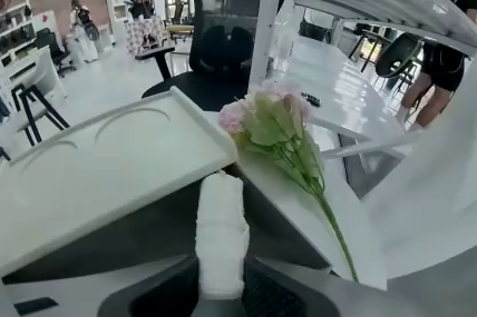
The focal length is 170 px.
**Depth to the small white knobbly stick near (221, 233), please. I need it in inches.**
4.2 inches

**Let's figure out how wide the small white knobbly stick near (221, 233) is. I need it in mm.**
35 millimetres

